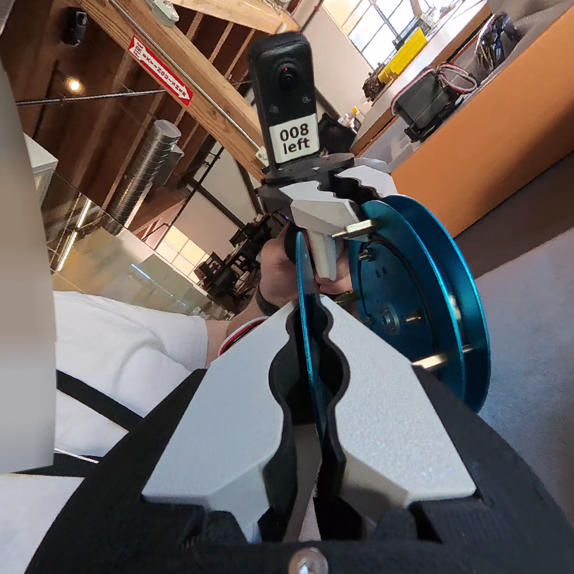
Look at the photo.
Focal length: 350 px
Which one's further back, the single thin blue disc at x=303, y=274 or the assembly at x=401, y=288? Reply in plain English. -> The assembly sits farther back.
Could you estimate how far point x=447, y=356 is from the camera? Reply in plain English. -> About 0.126 metres.
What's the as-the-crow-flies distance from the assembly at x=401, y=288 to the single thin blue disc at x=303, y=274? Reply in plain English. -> Approximately 0.052 metres.
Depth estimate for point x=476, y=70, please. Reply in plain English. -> It's 0.423 metres away.
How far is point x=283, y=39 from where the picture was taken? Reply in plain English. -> Approximately 0.259 metres.
